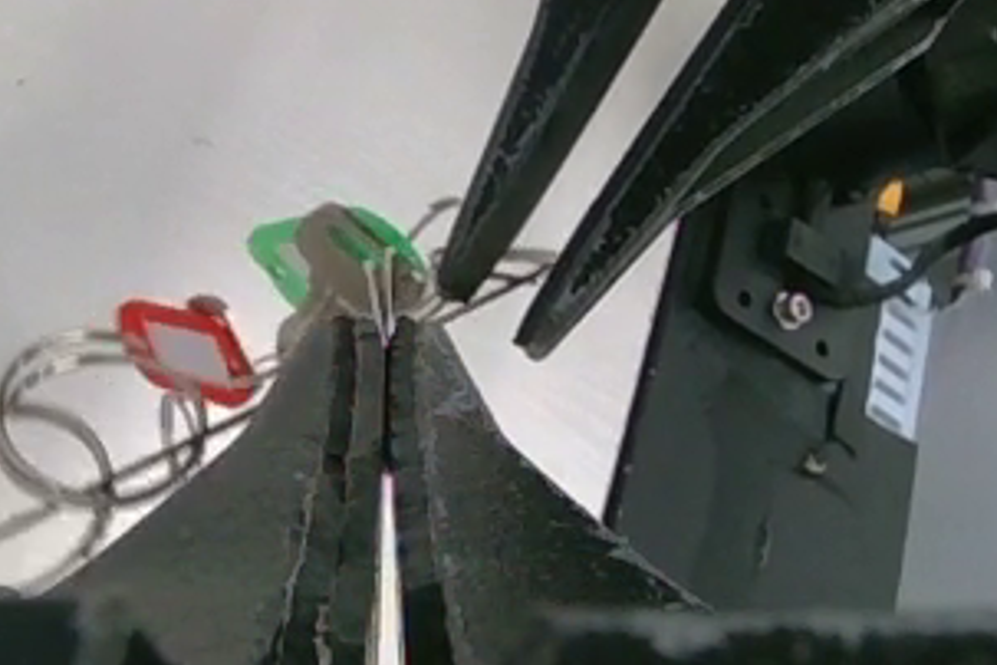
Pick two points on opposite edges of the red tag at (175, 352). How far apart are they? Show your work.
True span ~ 3.1 cm
Edges: (131, 351), (246, 356)
Apparent span = sqrt((246 - 131)**2 + (356 - 351)**2) = 115 px
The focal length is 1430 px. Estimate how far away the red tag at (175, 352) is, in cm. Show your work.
Depth = focal length * true span / apparent span = 1430 * 3.1 / 115 = 38.5 cm
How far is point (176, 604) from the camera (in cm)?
7.5
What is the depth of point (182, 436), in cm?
38.7
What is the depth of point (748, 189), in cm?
51.9
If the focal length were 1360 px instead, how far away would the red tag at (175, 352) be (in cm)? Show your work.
Depth = focal length * true span / apparent span = 1360 * 3.1 / 115 = 36.7 cm
